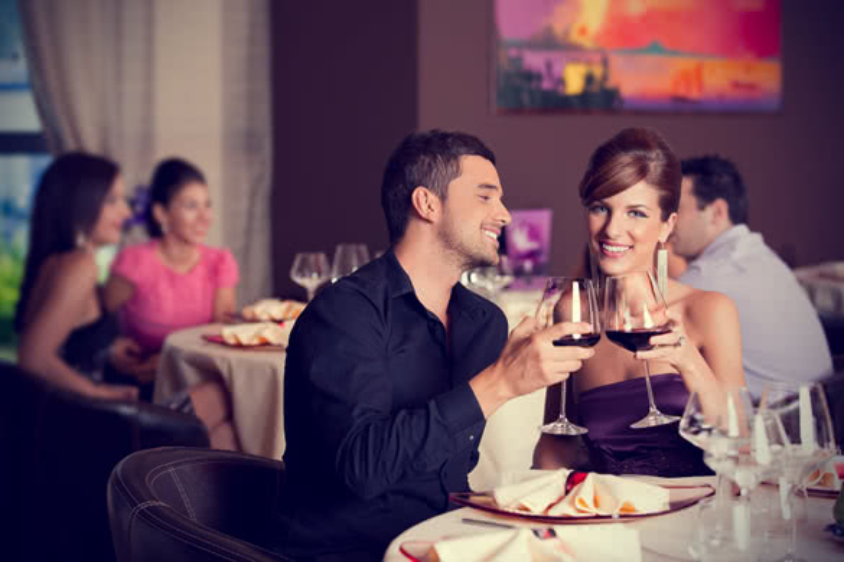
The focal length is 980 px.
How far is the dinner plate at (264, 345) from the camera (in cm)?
336.6
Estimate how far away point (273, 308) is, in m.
3.697
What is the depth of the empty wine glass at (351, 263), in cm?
359.0
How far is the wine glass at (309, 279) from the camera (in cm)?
362.5
